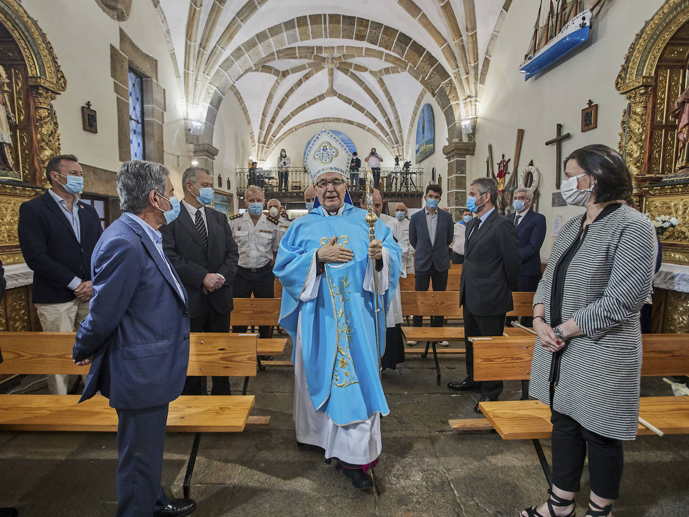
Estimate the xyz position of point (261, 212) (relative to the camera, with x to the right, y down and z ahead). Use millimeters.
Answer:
(-1026, -571, 4897)

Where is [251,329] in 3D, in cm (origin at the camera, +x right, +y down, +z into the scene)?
(-117, 89, 499)

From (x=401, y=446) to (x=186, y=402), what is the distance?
55.2 inches

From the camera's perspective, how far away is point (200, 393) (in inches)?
116

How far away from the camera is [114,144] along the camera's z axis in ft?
21.4

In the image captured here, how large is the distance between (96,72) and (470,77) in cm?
762

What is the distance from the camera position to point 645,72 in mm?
4506

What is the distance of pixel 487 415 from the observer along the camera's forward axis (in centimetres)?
225

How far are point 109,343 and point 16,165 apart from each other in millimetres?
3932

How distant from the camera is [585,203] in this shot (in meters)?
1.73

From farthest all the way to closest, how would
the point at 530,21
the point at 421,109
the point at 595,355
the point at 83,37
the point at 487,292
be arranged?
the point at 421,109
the point at 530,21
the point at 83,37
the point at 487,292
the point at 595,355

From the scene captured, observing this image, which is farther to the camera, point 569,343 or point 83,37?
point 83,37

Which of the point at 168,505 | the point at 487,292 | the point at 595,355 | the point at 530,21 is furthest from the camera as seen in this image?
the point at 530,21

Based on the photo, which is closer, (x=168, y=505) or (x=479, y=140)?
(x=168, y=505)

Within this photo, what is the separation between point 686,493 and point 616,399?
122cm

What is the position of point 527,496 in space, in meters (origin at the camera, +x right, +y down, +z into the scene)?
(0.97, 1.26, 2.11)

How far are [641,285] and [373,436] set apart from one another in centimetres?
150

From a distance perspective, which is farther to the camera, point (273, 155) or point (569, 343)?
point (273, 155)

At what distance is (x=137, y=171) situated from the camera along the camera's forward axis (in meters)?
1.59

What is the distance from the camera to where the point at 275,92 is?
16.5m

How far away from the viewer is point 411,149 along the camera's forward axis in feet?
57.2

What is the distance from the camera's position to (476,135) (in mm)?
9896

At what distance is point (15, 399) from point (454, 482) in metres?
2.71
